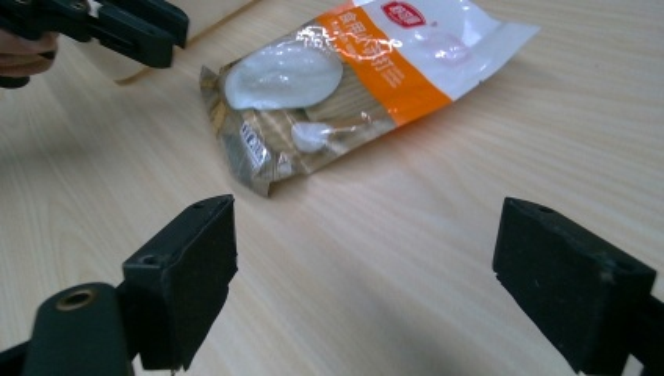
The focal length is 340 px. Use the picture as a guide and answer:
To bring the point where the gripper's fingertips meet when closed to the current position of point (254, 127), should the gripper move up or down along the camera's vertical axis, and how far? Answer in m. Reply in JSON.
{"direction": "up", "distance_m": 0.044}

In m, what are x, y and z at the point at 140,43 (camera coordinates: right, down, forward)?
(-0.120, -0.090, 0.211)

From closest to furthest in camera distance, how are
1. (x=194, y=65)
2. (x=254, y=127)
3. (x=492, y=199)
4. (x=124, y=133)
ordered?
1. (x=492, y=199)
2. (x=254, y=127)
3. (x=124, y=133)
4. (x=194, y=65)

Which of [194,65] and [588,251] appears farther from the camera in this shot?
[194,65]

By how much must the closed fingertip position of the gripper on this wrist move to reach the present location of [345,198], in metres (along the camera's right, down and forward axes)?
(-0.001, 0.000, 0.088)

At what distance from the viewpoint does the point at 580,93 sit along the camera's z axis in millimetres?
210

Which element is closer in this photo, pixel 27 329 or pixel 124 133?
pixel 27 329

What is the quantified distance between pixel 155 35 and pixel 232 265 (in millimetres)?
186

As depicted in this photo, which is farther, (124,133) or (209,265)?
(124,133)

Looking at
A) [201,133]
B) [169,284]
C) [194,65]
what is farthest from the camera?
[194,65]

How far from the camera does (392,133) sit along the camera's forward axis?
22.2 cm

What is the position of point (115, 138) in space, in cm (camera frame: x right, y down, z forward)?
(-18.2, -4.1, 28.4)

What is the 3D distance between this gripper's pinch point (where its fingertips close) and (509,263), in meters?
0.047

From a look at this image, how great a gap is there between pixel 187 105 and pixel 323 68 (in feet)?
0.422

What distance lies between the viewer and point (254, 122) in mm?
213

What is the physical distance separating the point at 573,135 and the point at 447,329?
134 millimetres

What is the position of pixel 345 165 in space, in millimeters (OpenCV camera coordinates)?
(9, -14, 214)

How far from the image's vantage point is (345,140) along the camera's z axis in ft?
0.658

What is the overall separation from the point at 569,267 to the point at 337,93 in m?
0.181

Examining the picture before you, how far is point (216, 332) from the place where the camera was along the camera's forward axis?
0.552ft

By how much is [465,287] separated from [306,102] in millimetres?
142

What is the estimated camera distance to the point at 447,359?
0.464ft

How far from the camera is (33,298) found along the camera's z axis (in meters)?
0.204

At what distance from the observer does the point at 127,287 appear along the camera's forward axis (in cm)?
6.3

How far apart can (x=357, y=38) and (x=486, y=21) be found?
0.294 ft

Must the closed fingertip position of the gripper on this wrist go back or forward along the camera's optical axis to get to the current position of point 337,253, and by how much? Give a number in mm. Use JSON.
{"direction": "forward", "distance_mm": 68}

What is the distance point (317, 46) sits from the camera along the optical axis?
10.20 inches
